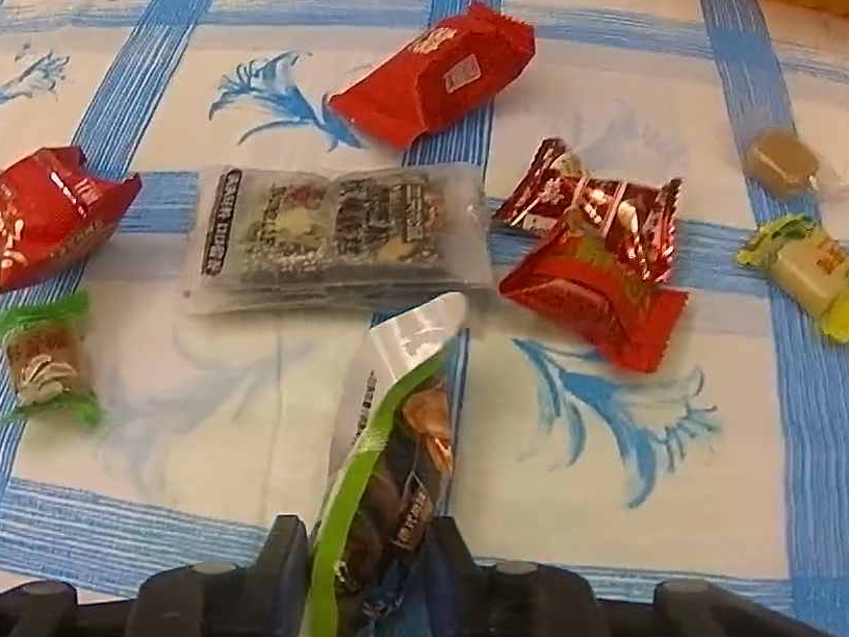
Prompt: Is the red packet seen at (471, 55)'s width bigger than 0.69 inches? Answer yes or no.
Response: Yes

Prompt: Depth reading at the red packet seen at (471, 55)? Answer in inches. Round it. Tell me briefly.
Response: Looks like 9 inches.

